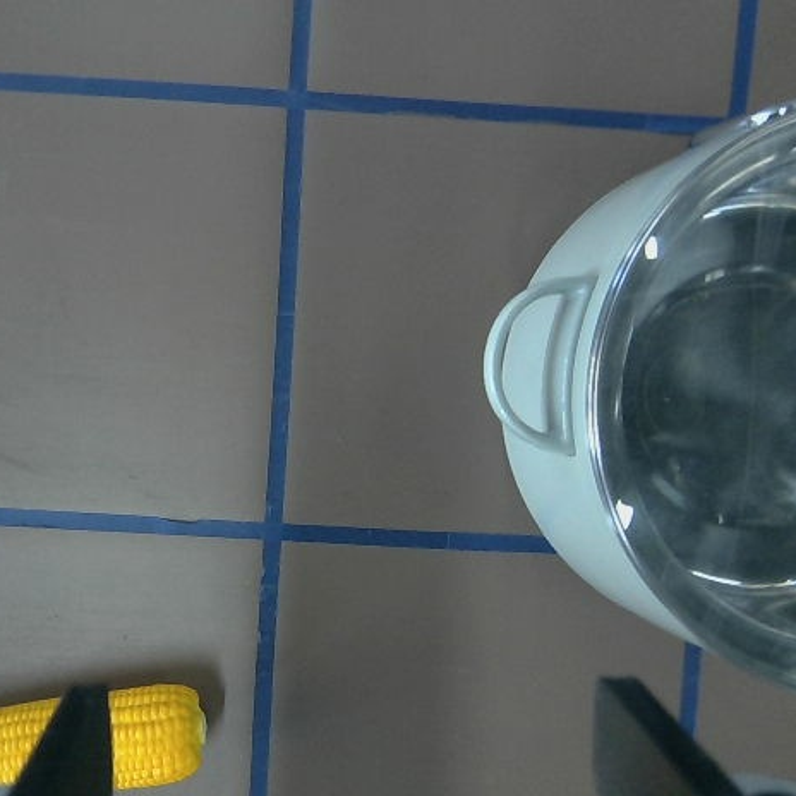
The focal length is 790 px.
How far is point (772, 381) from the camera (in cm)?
39.8
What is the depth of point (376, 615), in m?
0.445
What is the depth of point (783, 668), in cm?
32.4
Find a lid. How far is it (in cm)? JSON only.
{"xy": [709, 367], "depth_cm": 39.6}
